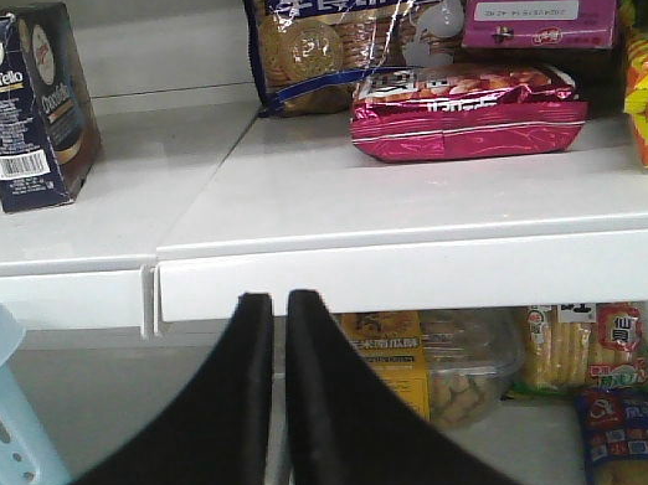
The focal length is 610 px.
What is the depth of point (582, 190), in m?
0.287
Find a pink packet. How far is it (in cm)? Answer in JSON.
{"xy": [462, 111], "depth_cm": 33.7}
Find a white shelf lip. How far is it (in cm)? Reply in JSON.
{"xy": [400, 268], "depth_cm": 26.7}
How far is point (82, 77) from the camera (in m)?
0.502
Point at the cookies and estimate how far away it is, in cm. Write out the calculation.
Position in the image: (21, 106)
Opposite edges: (1, 10), (51, 206)
Size in pixels = √((51 - 1)² + (206 - 10)²) = 202 px
Physical size ≈ 12.2 cm
Distance from the camera = focal length · physical size / size in pixels = 610 · 12.2 / 202 = 36.8 cm
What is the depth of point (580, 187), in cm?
29.1
